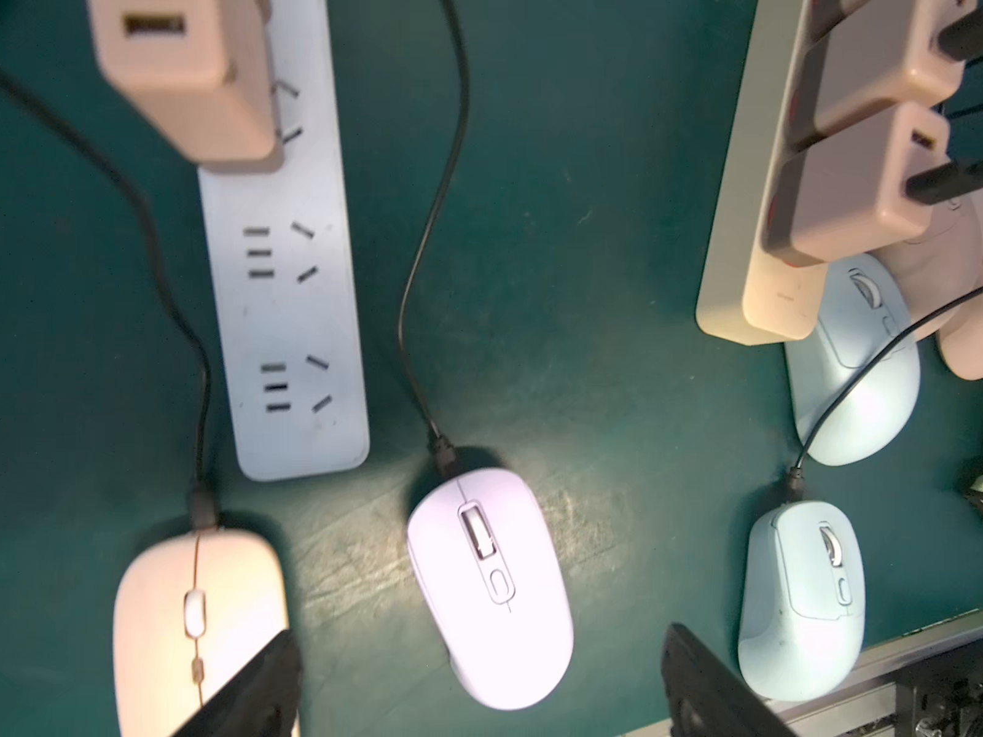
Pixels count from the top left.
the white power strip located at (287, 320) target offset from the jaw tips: 0.065 meters to the left, 0.048 meters up and 0.074 meters forward.
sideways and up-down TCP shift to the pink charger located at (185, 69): 0.064 meters to the left and 0.108 meters up.
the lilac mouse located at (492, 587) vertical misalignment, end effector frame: 0.049 meters down.
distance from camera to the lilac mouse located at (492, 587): 0.166 meters.
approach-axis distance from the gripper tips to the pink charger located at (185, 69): 0.049 meters.
